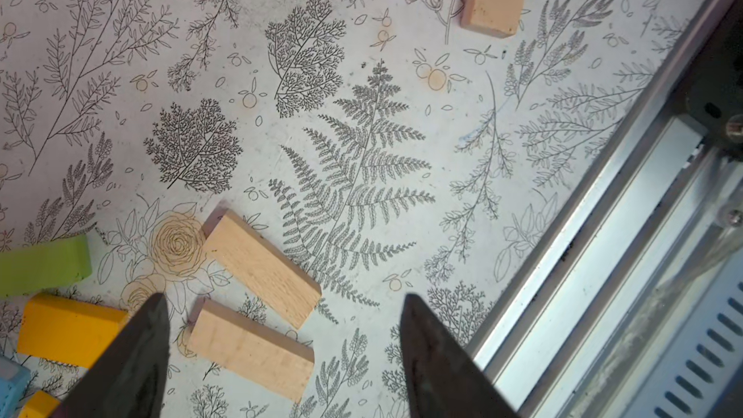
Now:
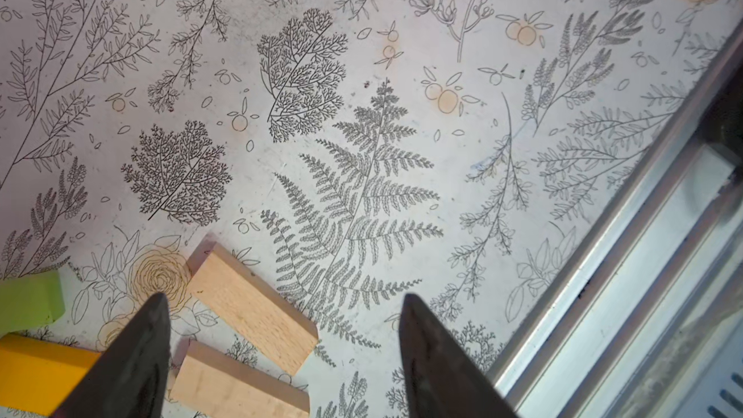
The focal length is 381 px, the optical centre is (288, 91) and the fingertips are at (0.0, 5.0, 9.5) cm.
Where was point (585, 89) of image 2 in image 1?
[562, 67]
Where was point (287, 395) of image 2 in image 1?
[293, 348]
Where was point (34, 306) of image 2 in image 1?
[64, 267]
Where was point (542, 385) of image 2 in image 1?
[530, 340]
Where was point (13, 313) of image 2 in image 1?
[45, 274]
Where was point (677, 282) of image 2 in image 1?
[653, 243]
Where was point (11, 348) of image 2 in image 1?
[44, 304]
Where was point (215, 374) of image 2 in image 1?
[228, 327]
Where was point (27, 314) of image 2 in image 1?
[57, 274]
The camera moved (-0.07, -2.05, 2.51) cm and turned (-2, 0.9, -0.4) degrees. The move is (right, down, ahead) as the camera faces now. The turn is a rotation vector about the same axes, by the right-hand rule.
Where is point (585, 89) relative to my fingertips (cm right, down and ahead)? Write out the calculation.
Match in image 1: (562, 67)
Lens distortion: small
With the camera's turn undone = (562, 67) rotated by (2, -0.9, 0.4) degrees = (554, 56)
Parallax in y = 56 - 89 = -33 px
Pixels from centre = 56 - 91 = -35 px
Depth = (focal length * move down - pixels from centre * move ahead) / parallax = (381 * (-2.05) - (-35) * 2.51) / (-33) = (-781.05 - (-87.85)) / (-33) = -693.2 / (-33) = 21.0 cm
Right of the camera = (x - centre x) * depth / focal length = (585 - 288) * 21.0 / 381 = 16.4 cm
Down from the camera = (y - centre y) * depth / focal length = (89 - 91) * 21.0 / 381 = -0.1 cm
Offset = (right, down, depth) - fingertips = (16.4, -0.1, 21.0) - (0.0, 5.0, 9.5) = (16.4, -5.1, 11.5) cm
Between the fingers? no
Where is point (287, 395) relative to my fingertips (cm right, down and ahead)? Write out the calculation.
Match in image 1: (293, 348)
Lens distortion: small
With the camera's turn undone = (293, 348) rotated by (2, -0.9, 0.4) degrees = (285, 329)
Parallax in y = 329 - 395 = -66 px
Pixels from centre = 329 - 91 = 238 px
Depth = (focal length * move down - pixels from centre * move ahead) / parallax = (381 * (-2.05) - 238 * 2.51) / (-66) = (-781.05 - 597.38) / (-66) = -1378.43 / (-66) = 20.9 cm
Right of the camera: about 0.0 cm
Down from the camera: about 15.6 cm
Offset = (right, down, depth) - fingertips = (0.0, 15.6, 20.9) - (0.0, 5.0, 9.5) = (0.0, 10.6, 11.4) cm
Between the fingers? no
